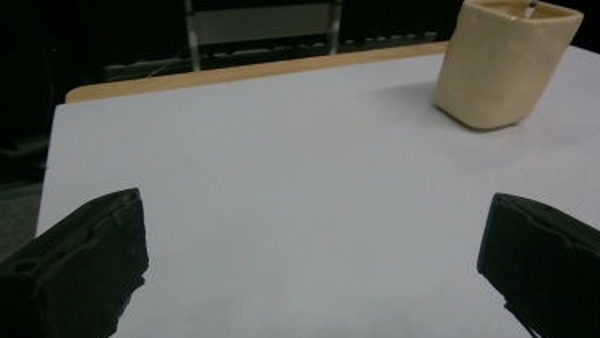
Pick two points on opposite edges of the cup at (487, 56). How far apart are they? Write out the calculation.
True size ~ 10.0 cm
Edge pixels: (450, 43), (550, 78)
Size in pixels = sqrt((550 - 450)**2 + (78 - 43)**2) = 106 px
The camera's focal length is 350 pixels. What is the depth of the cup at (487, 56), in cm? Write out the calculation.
Distance = focal length * true size / size in pixels = 350 * 10.0 / 106 = 33.0 cm
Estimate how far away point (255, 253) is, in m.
0.235
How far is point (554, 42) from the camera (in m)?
0.311
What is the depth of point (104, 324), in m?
0.071
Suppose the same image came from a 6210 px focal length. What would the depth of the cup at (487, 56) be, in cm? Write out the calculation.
Distance = focal length * true size / size in pixels = 6210 * 10.0 / 106 = 585.8 cm
